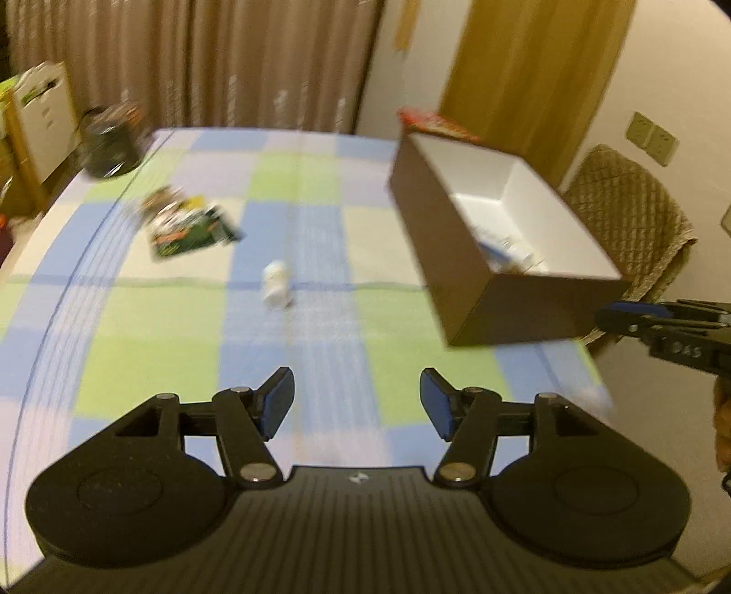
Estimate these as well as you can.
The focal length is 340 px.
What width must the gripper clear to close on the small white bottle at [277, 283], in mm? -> 30mm
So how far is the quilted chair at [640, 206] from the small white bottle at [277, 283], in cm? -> 81.6cm
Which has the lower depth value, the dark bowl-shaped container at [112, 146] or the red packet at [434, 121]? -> The dark bowl-shaped container
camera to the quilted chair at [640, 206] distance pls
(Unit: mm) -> 586mm
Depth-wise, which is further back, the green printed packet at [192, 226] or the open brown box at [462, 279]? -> The green printed packet
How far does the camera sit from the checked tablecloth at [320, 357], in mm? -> 315mm
